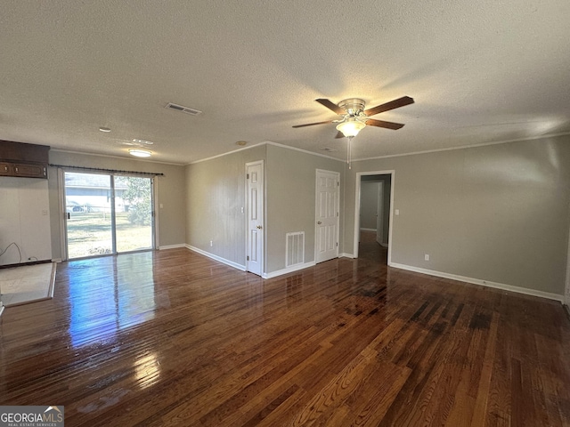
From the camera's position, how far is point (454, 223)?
14.4ft

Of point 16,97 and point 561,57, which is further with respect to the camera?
point 16,97

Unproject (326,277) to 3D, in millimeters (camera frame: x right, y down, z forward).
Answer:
(787, 1209, 4461)

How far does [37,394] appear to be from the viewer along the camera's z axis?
1715 mm

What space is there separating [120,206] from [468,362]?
725 centimetres

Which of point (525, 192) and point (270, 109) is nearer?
point (270, 109)

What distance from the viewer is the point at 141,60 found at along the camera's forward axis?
1747 millimetres

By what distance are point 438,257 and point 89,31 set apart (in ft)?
18.4

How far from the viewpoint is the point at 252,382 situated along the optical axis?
188 cm

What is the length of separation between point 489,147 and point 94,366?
6044 millimetres

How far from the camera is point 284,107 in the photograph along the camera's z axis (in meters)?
2.58

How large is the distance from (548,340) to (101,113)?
18.5 ft

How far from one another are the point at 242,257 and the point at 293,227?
48.7 inches

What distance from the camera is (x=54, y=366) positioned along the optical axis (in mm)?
2020

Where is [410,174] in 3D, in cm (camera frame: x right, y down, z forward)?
(262, -81, 491)

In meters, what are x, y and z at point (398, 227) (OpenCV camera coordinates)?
(2.47, 0.30, 5.11)

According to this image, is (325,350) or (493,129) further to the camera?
(493,129)

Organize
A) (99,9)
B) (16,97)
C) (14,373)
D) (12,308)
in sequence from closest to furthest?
(99,9) < (14,373) < (16,97) < (12,308)

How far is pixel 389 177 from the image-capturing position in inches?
289

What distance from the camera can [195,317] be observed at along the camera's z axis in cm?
291

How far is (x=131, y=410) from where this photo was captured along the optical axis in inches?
63.4

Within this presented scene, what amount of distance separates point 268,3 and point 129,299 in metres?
3.84

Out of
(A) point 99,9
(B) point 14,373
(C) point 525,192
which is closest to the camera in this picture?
(A) point 99,9
